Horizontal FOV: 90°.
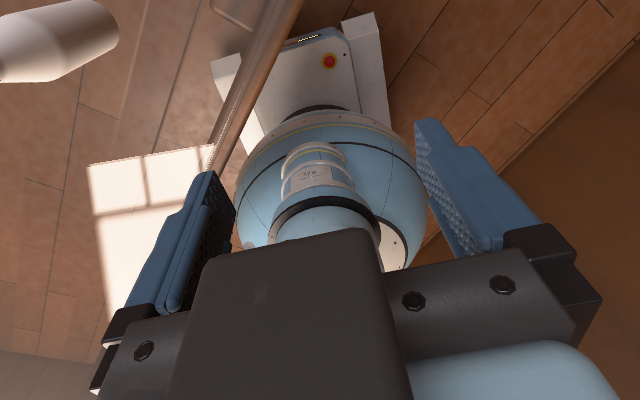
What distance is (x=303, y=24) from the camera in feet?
3.547

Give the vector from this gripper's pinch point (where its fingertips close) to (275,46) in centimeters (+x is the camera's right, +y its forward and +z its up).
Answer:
(-5.7, 26.3, 18.6)

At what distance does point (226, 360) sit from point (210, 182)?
0.374 ft

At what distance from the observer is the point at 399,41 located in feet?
3.732

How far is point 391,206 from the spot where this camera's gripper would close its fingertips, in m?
0.551

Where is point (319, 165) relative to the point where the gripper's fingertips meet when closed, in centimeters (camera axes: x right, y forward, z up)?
(0.0, 43.1, 4.8)

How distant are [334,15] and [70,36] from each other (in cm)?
95.0

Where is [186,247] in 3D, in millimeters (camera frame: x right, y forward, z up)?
(-47, 114, -17)

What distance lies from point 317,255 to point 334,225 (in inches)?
15.55

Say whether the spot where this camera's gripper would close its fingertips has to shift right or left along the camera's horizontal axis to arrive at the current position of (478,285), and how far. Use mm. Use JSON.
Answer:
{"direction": "right", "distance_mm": 33}

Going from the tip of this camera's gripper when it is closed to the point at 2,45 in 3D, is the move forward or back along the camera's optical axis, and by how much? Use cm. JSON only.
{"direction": "forward", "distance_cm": 8.2}

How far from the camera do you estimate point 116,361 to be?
0.238 feet

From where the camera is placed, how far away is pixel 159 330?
7.6cm

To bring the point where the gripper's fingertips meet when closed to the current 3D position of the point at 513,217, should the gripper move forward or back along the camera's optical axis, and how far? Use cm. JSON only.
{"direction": "back", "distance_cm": 6.9}

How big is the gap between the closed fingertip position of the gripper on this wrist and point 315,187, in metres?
0.347

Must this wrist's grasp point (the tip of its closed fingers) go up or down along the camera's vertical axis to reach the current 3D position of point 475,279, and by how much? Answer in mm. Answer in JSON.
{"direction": "down", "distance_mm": 31}

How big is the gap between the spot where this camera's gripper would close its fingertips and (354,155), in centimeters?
53.9

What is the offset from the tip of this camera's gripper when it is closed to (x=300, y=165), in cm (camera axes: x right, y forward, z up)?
(-3.5, 44.4, 5.0)

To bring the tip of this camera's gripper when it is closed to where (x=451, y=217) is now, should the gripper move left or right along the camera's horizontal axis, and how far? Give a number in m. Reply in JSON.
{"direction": "right", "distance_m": 0.049}

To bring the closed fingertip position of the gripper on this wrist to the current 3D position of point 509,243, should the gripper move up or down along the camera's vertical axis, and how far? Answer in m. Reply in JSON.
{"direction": "down", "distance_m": 0.026}
